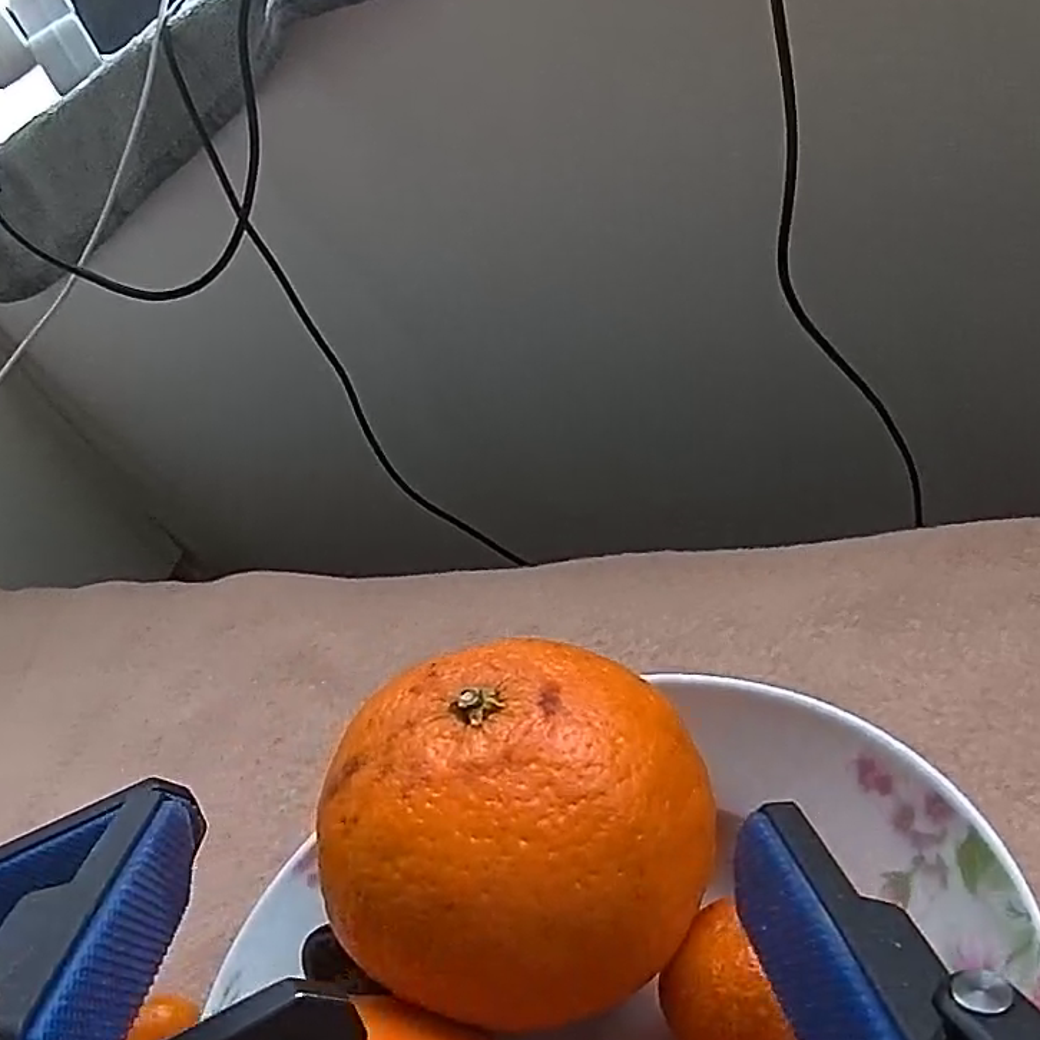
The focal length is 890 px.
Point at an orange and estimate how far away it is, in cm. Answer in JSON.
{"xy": [517, 802], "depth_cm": 13.4}
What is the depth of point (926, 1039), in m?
0.065
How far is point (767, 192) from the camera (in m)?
0.285
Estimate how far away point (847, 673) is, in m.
0.199
